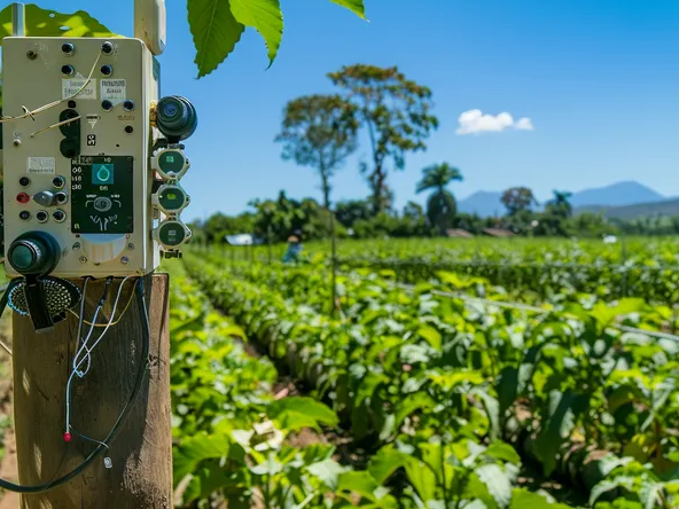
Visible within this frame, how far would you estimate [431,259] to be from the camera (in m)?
18.4

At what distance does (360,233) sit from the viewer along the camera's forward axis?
4105 cm

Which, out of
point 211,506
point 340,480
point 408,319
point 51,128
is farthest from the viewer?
point 408,319

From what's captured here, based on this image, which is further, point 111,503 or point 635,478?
point 635,478

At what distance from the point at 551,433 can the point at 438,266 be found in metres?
14.3

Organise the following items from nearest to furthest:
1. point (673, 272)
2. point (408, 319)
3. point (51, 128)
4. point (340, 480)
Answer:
1. point (51, 128)
2. point (340, 480)
3. point (408, 319)
4. point (673, 272)

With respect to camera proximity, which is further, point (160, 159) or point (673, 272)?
point (673, 272)

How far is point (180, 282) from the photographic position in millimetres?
11781

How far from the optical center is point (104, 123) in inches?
43.2

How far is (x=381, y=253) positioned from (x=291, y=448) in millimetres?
19553

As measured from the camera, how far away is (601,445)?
13.2 ft

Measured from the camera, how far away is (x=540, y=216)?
205 ft

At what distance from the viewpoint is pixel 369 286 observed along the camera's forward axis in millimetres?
6452

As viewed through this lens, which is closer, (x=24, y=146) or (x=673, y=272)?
(x=24, y=146)

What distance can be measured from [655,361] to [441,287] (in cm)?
295

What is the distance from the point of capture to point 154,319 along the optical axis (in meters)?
1.24

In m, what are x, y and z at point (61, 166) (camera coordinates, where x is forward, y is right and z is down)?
(1.10, -0.45, -0.14)

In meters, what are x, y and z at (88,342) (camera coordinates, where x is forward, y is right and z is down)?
(1.19, -0.44, 0.16)

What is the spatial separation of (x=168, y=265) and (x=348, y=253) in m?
7.51

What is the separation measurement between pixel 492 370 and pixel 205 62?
342 centimetres

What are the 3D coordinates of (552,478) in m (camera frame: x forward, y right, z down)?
(4.09, 1.33, 1.40)

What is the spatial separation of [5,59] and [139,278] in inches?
16.0

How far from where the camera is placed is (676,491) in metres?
2.30
